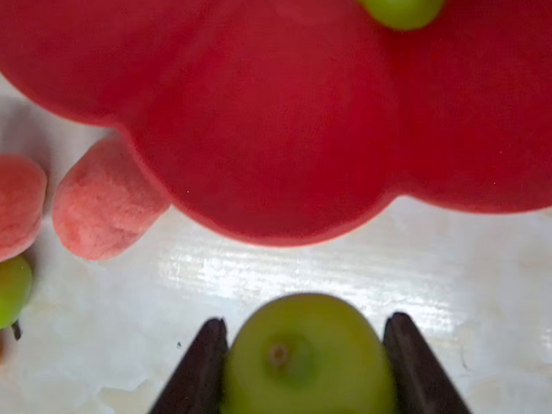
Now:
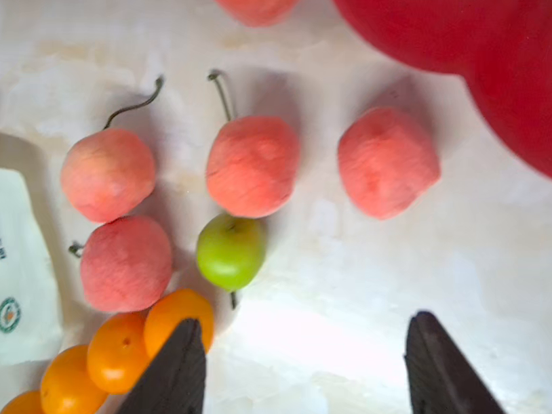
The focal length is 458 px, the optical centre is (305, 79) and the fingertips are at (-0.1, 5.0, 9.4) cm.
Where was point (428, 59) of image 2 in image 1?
[86, 112]
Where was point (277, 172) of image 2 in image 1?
out of view
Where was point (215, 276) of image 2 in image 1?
out of view
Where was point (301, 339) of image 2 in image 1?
[85, 360]
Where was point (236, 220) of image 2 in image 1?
out of view
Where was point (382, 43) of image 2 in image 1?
[36, 94]
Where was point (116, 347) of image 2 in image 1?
out of view
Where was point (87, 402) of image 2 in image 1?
out of view
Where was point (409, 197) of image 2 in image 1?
[125, 236]
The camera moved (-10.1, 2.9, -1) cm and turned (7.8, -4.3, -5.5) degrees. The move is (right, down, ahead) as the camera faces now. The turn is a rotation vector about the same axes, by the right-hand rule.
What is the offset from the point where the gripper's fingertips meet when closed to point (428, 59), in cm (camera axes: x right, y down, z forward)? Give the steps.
Same point in image 1: (86, 112)
Lens distortion: small
With the camera's turn undone = (86, 112) rotated by (-7.8, 4.3, 5.5) degrees = (119, 154)
Disparity in x = 119 - 428 = -309 px
Pixels from centre = 119 - 305 = -186 px
Depth = (focal length · move right - pixels from centre · move ahead) / disparity = (458 · (-10.1) - (-186) · (-1)) / (-309) = (-4625.8 - 186) / (-309) = -4811.8 / (-309) = 15.6 cm
Right of the camera = (x - centre x) · depth / focal length = (428 - 305) · 15.6 / 458 = 4.2 cm
Down from the camera = (y - centre y) · depth / focal length = (59 - 79) · 15.6 / 458 = -0.7 cm
Offset = (right, down, depth) - fingertips = (4.2, -0.7, 15.6) - (-0.1, 5.0, 9.4) = (4.3, -5.7, 6.2) cm
Is that point where the fingertips would close? no
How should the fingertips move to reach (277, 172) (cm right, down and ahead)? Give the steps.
Same point in image 1: out of view, so can't triangulate
Estimated depth ≈ 18.9 cm
Right of the camera ≈ -1.2 cm
Down from the camera ≈ 3.6 cm
Offset = (right, down, depth) - fingertips = (-1.2, 3.6, 18.9) - (-0.1, 5.0, 9.4) = (-1.1, -1.4, 9.5) cm
Is that point where the fingertips would close? no
